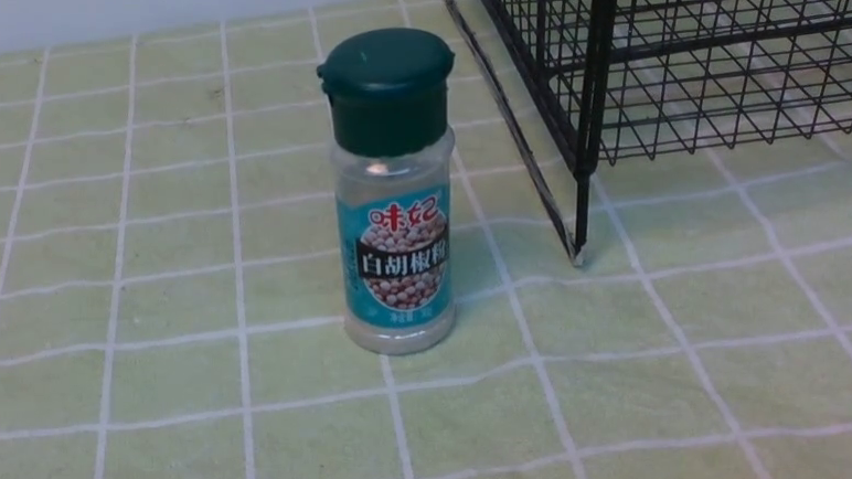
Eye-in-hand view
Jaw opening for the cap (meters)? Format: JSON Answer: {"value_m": 0.033}
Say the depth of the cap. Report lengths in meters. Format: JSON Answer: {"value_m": 0.280}
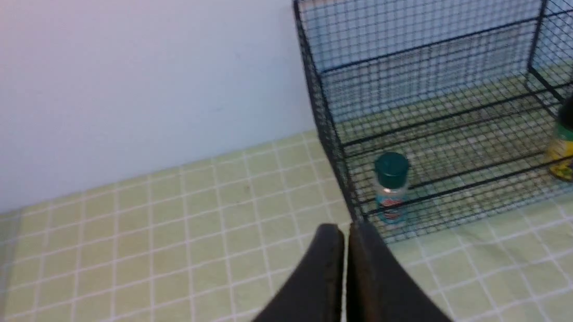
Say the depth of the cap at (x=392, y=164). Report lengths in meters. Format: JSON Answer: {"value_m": 0.505}
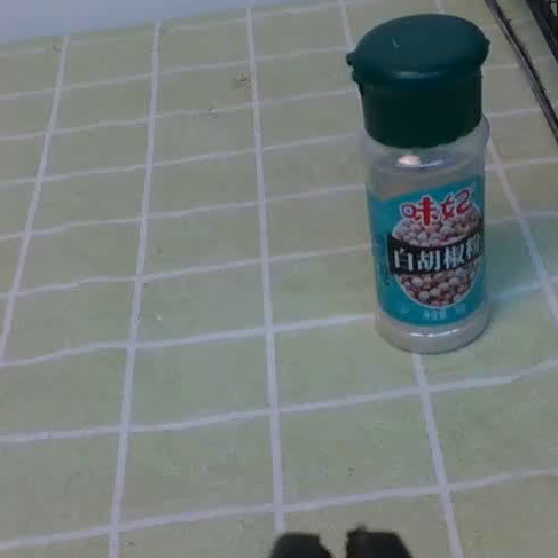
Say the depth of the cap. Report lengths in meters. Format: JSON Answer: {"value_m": 0.280}
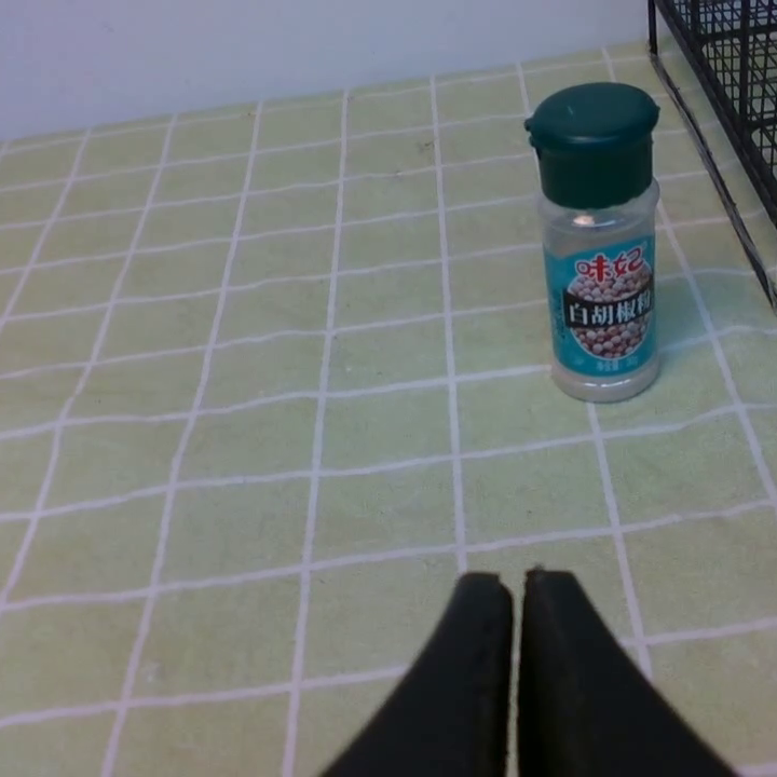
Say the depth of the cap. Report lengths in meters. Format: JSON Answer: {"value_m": 0.279}
